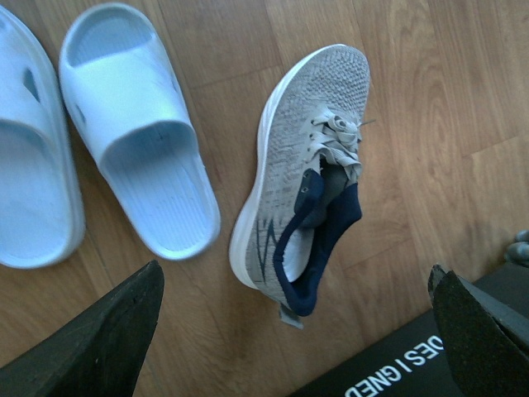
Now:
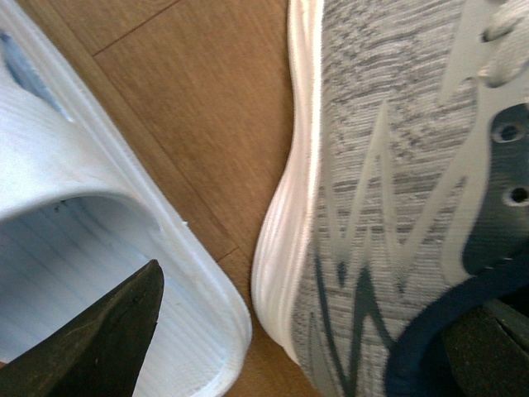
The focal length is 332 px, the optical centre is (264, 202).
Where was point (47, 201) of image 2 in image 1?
[179, 122]
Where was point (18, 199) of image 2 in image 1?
[172, 118]
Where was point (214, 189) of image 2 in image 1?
[220, 156]
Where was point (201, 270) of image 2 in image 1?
[207, 183]
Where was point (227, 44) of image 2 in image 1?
[242, 99]
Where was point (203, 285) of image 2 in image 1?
[206, 189]
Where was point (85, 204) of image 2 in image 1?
[170, 141]
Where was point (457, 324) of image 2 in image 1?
on the gripper
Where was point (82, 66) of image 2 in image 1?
[183, 91]
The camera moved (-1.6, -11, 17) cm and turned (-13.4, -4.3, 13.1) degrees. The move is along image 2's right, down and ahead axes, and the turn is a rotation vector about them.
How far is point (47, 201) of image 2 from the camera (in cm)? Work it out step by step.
Same point in image 1: (179, 122)
Lens distortion: small
With the camera's turn undone = (179, 122) rotated by (13.4, 4.3, -13.1) degrees = (173, 57)
Disparity in y = 57 - 201 = -144 px
Pixels from centre = 57 - 202 = -145 px
Depth = (focal length × move down - pixels from centre × move ahead) / disparity = (332 × (-11) - (-145) × 17) / (-144) = (-3652 - (-2465)) / (-144) = -1187 / (-144) = 8.2 cm
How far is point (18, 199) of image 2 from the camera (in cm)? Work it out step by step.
Same point in image 1: (172, 118)
Lens distortion: small
With the camera's turn undone = (172, 118) rotated by (13.4, 4.3, -13.1) degrees = (165, 55)
Disparity in x = 165 - 18 = 147 px
Pixels from centre = 165 - 264 = -99 px
Depth = (focal length × move right - pixels from centre × move ahead) / disparity = (332 × (-1.6) - (-99) × 17) / 147 = (-531.2 - (-1683)) / 147 = 1151.8 / 147 = 7.8 cm
